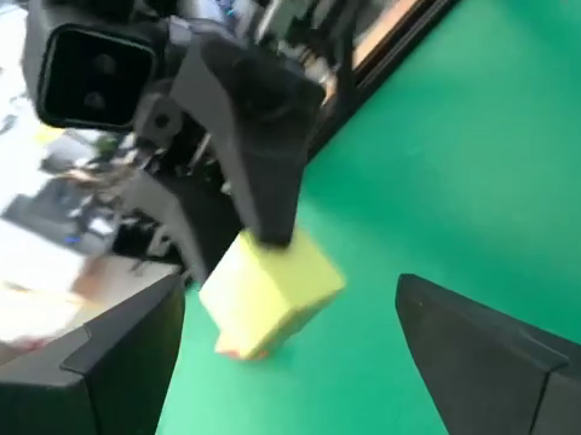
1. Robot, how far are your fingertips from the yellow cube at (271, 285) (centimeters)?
The fingertips are 2.3 centimeters from the yellow cube at (271, 285).
